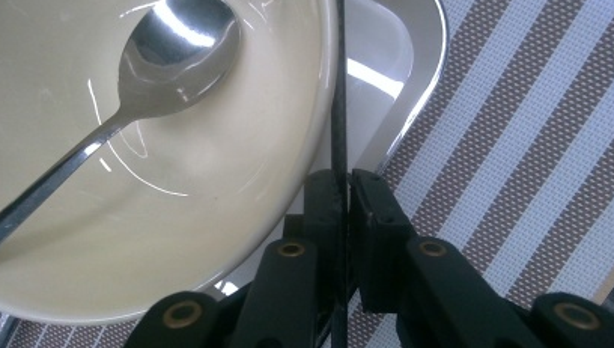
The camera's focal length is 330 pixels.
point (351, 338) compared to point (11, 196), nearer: point (11, 196)
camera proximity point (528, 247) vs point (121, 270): point (121, 270)
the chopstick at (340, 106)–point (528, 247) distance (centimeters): 9.3
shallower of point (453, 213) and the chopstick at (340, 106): chopstick at (340, 106)
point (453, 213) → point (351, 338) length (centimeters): 6.4
